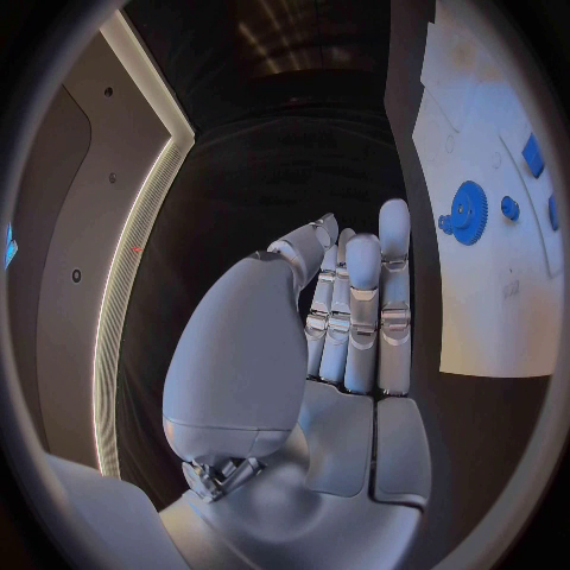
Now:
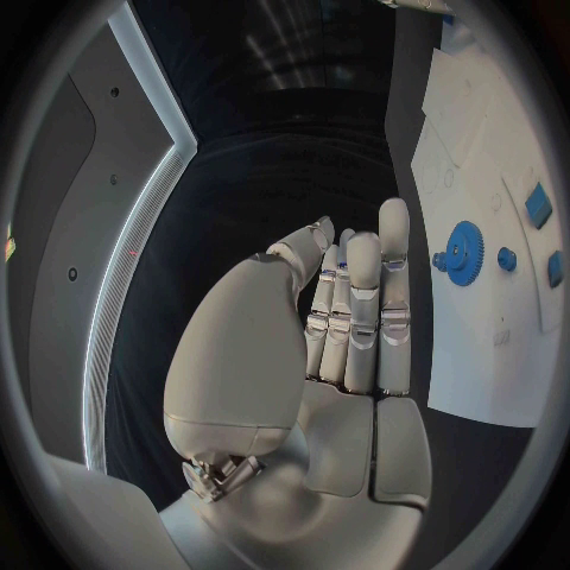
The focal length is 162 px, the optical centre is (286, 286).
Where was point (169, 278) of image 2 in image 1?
[173, 269]
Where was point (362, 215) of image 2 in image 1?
[365, 194]
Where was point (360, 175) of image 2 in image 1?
[361, 153]
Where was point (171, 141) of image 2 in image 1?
[168, 134]
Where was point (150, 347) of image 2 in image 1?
[157, 340]
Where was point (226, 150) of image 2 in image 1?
[224, 138]
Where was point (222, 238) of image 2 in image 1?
[225, 224]
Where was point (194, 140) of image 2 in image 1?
[190, 131]
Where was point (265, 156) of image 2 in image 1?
[264, 140]
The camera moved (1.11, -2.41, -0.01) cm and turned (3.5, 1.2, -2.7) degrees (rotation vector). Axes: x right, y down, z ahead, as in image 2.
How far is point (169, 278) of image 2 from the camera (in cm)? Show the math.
Same point in image 1: (173, 269)
Lens distortion: too large to triangulate
Depth by eye ≈ 84.4 cm
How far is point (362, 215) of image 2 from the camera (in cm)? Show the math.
Same point in image 1: (365, 194)
Lens distortion: too large to triangulate
Depth by eye ≈ 70.1 cm
